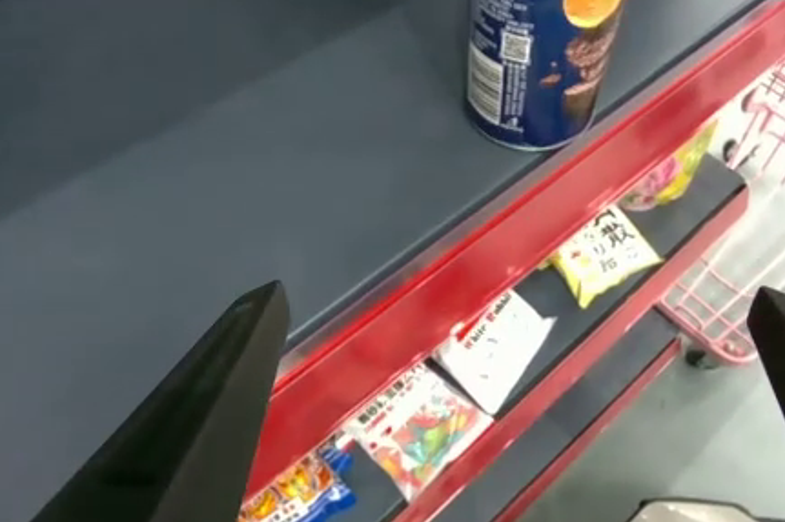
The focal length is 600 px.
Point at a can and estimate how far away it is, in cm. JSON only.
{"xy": [541, 33], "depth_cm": 23.9}
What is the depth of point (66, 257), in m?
0.251
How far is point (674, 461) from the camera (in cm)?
117.6
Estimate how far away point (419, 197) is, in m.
0.269
